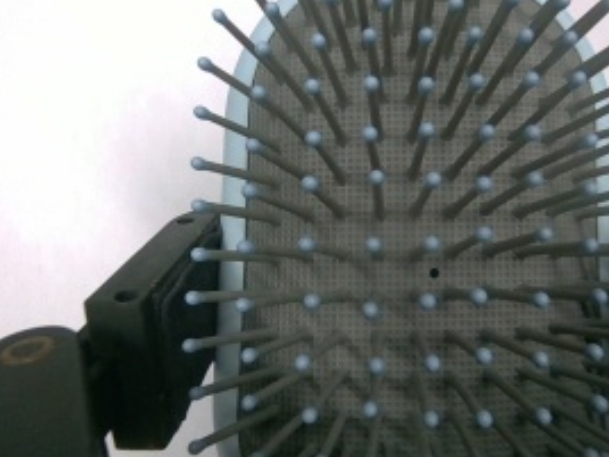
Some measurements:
Operator: What distance separates the surface at [360, 367] from the pale-blue hairbrush @ [416, 235] (metres)?
Robot: 0.024 m
Operator: Determine the distance from the surface at [430, 314] to the surface at [130, 394]. I need it in metres.
Robot: 0.045 m
Operator: The surface at [80, 105] further away than the pale-blue hairbrush @ [416, 235]?
Robot: Yes
Operator: In this picture, how far from the camera is the surface at [430, 314] (metres)?
Robot: 0.080 m
Operator: Find the distance between the surface at [455, 258] and the surface at [510, 26]. I need it in metres.
Robot: 0.041 m
Operator: the surface at [44, 137] or the surface at [510, 26] nearer to camera
Robot: The surface at [510, 26]
